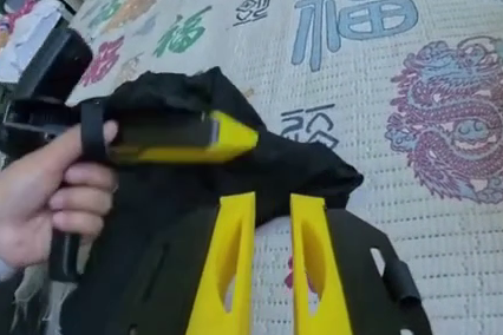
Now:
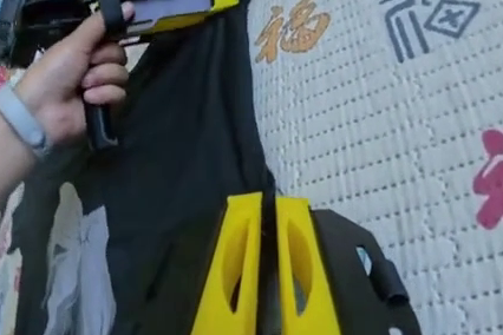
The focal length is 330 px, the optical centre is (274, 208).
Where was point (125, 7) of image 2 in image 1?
moved
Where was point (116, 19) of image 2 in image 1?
moved
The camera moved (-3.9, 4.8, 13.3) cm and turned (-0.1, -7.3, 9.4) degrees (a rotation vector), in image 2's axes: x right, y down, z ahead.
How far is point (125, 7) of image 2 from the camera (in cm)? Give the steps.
Match in image 1: it moved, so can't triangulate
Estimated depth ~ 24.4 cm
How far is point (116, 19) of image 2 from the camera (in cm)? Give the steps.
Match in image 1: it moved, so can't triangulate
Estimated depth ~ 23.9 cm
